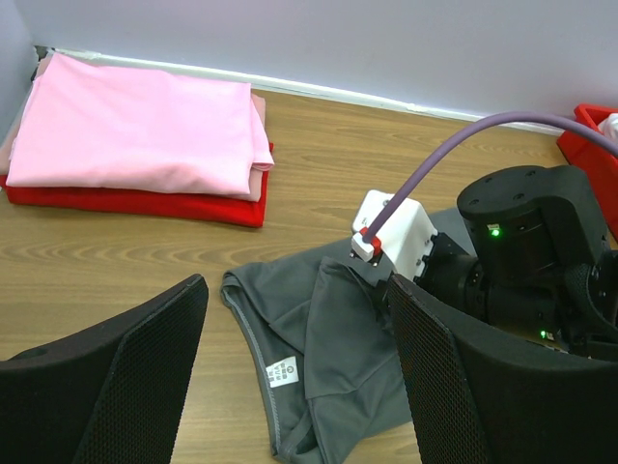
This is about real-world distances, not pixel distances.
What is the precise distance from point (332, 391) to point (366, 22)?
515mm

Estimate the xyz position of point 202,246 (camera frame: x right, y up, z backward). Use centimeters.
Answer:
(-12.7, -1.2, -43.9)

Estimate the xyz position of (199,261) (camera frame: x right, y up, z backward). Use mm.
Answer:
(-127, -28, -429)

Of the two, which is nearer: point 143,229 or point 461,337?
point 461,337

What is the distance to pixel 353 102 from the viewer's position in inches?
25.67

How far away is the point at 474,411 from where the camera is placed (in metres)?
0.073

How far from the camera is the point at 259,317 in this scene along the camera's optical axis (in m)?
0.400

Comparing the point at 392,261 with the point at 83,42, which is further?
the point at 83,42

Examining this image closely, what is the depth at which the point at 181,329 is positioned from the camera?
4.80 inches

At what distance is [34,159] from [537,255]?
0.449 meters

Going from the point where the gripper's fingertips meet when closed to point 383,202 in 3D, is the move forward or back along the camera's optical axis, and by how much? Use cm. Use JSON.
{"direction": "forward", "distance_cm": 15.0}

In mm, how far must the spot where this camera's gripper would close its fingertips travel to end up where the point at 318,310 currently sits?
280

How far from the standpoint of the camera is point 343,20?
0.559 m

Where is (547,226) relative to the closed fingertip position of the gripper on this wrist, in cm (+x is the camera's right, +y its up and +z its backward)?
(14.4, 2.4, -7.0)

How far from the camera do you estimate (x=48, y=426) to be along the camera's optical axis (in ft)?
0.205

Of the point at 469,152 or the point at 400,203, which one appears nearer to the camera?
the point at 400,203

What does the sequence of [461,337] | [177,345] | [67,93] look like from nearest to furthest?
[461,337] < [177,345] < [67,93]

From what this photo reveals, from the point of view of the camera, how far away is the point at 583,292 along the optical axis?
0.708ft

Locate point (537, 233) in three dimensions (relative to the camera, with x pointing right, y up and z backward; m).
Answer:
(0.133, 0.002, -0.221)

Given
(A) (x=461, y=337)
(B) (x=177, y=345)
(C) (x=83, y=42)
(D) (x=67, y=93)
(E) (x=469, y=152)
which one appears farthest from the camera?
(E) (x=469, y=152)

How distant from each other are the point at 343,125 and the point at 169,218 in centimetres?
31.8

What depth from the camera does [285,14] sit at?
548 mm

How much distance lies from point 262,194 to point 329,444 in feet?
0.959

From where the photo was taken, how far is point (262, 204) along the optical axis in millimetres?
479

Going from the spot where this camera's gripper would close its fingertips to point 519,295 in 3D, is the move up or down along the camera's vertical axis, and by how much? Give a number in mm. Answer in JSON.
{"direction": "down", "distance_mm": 22}

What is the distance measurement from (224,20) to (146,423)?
58.7 cm

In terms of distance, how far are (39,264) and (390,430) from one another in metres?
0.397
